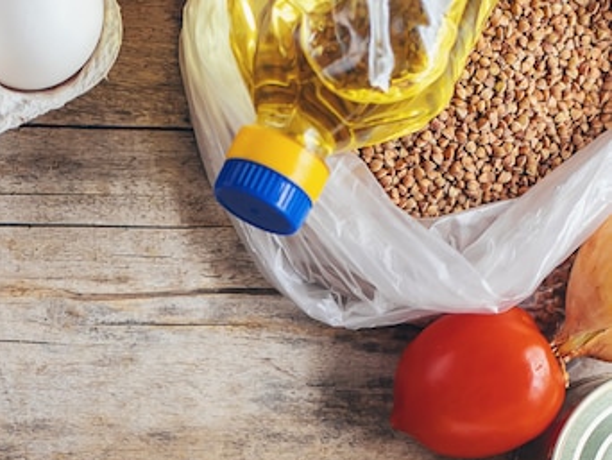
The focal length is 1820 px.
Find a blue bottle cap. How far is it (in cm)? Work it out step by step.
Pixel: (262, 197)
Edge pixels: (219, 174), (305, 219)
Span in pixels = sqrt((305 - 219)^2 + (219 - 174)^2) = 97 px
Real span ≈ 3.0 cm
Depth = focal length * real span / span in pixels = 1820 * 3.0 / 97 = 56.3 cm
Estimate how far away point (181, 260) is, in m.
0.64
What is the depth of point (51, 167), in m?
0.63
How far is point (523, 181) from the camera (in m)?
0.64
